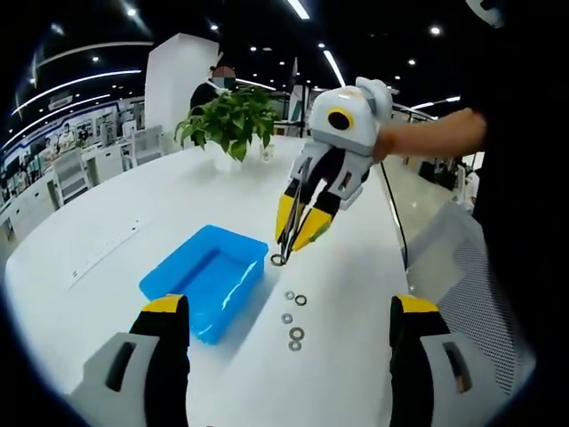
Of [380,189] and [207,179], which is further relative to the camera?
[380,189]

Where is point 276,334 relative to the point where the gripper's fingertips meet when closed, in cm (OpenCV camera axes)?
(-1.9, 9.5, 8.8)

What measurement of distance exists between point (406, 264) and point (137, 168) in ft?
3.891

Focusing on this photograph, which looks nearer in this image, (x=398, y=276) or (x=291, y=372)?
(x=291, y=372)

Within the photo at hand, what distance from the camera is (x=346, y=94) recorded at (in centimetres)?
15.0

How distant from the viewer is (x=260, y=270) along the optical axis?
274mm

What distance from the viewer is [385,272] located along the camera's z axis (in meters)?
0.309

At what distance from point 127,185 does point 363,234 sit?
2.811ft

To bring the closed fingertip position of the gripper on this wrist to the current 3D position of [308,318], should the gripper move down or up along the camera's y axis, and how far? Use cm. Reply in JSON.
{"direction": "down", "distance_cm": 8.4}

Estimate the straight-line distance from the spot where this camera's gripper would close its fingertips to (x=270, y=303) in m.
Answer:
0.150

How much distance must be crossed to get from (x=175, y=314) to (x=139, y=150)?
2.708 metres

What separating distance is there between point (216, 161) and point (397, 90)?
5.688 meters

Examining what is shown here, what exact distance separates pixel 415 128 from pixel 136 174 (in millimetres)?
1024

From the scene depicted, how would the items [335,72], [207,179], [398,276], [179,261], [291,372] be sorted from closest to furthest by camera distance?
[291,372] → [179,261] → [398,276] → [207,179] → [335,72]

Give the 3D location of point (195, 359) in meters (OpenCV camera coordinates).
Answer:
(-0.111, 0.174, 0.152)

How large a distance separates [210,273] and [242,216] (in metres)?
0.186

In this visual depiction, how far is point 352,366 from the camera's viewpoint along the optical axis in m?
0.164

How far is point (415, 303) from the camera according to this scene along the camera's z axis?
8.0 centimetres

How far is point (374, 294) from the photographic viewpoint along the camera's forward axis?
0.871ft

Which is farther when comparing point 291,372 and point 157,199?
point 157,199

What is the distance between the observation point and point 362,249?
0.366m

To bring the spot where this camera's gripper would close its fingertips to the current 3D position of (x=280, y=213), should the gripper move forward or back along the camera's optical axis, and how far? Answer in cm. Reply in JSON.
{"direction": "forward", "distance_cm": 7.8}

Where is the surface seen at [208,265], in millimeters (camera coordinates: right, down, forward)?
(-135, 88, 291)

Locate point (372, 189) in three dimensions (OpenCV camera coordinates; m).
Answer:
(0.331, -0.094, 0.677)

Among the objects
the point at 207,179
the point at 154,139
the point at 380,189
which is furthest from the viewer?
the point at 154,139

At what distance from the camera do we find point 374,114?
0.165 metres

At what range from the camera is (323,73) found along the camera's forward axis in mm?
4136
